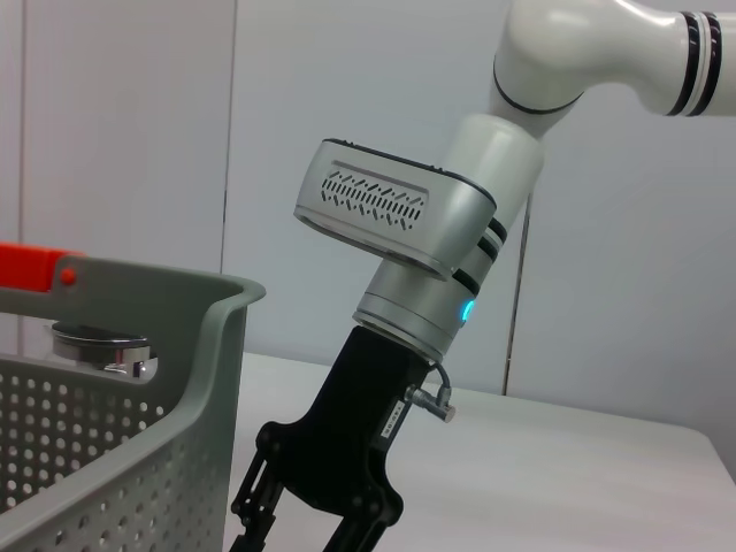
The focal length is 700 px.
The distance between the camera and the spot at (257, 43) comes out to 87.6 cm.
Measured from the camera, the farther of the spot at (294, 25) and the spot at (480, 455) is the spot at (294, 25).
Between the spot at (480, 455) and the spot at (294, 25), the distance is 55.2 cm.
The spot at (704, 301) has a depth from the camera of 77.6 cm.
